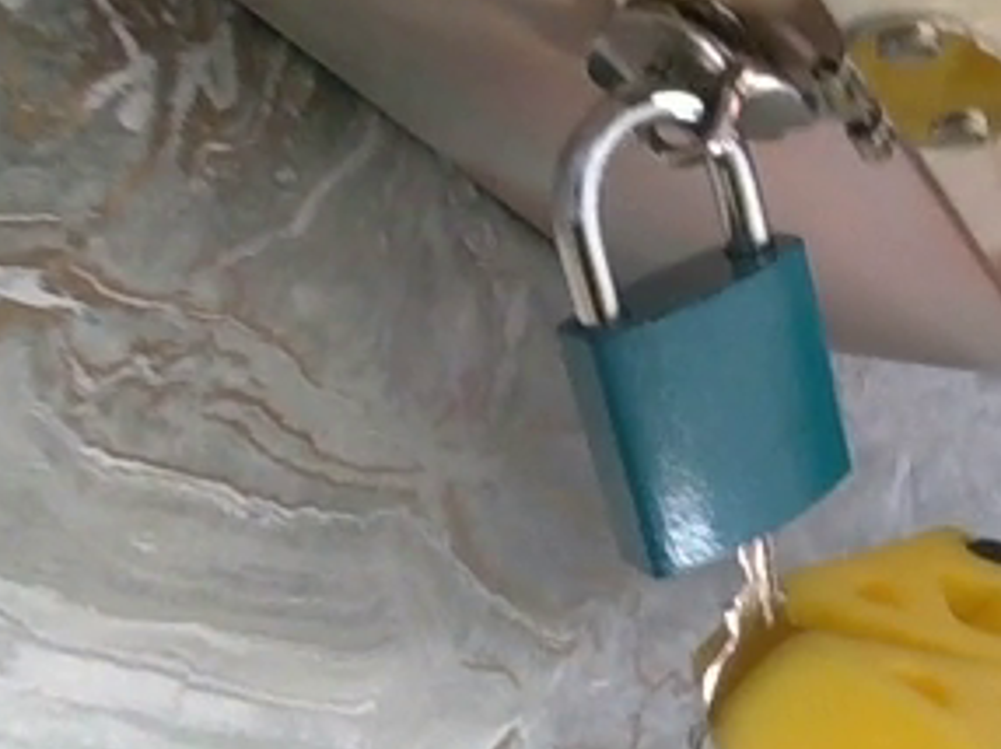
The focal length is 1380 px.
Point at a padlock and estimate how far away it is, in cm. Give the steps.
Location: (705, 365)
Endpoints: (630, 89), (744, 544)
Size in pixels = √((744 − 630)² + (544 − 89)²) = 469 px
Physical size ≈ 4.2 cm
Distance = focal length × physical size / size in pixels = 1380 × 4.2 / 469 = 12.4 cm
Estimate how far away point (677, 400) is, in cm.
12.0
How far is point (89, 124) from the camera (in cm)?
13.5
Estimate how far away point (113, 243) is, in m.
0.140
